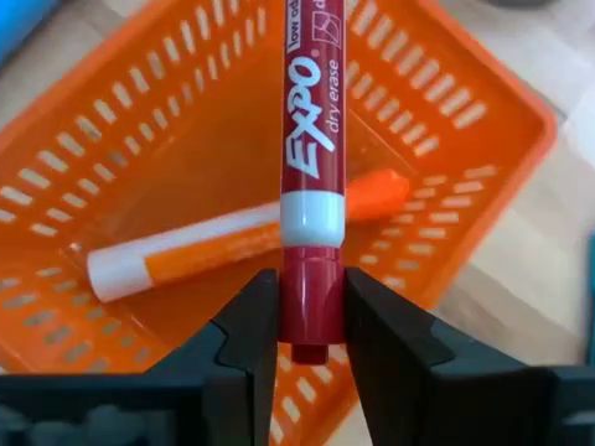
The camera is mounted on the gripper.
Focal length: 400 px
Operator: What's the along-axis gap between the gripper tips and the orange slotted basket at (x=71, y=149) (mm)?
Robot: About 26 mm, forward only.
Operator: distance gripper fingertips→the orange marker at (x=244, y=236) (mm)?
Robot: Approximately 45 mm.
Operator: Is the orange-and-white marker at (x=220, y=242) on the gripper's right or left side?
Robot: Should be left.
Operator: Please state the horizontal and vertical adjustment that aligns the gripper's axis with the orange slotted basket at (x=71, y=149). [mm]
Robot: Correction is 73 mm left and 33 mm up.
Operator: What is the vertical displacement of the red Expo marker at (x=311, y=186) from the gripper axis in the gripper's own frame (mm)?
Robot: A correction of 27 mm up.
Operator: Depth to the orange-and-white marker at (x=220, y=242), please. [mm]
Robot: Its depth is about 144 mm.
